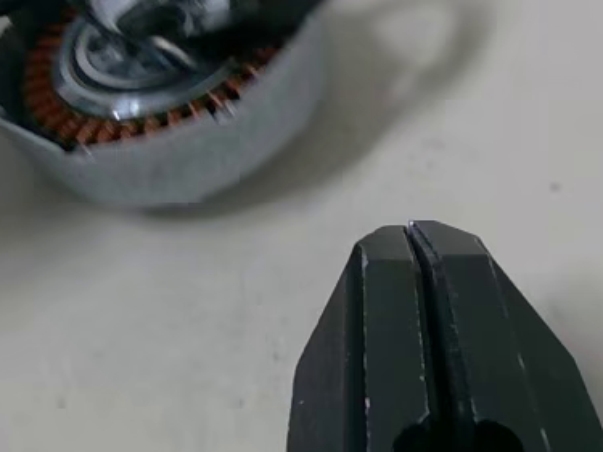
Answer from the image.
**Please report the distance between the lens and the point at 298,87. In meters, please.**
0.167 m

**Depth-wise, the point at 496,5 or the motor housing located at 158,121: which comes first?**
the motor housing located at 158,121

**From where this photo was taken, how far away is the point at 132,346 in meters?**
0.167 m

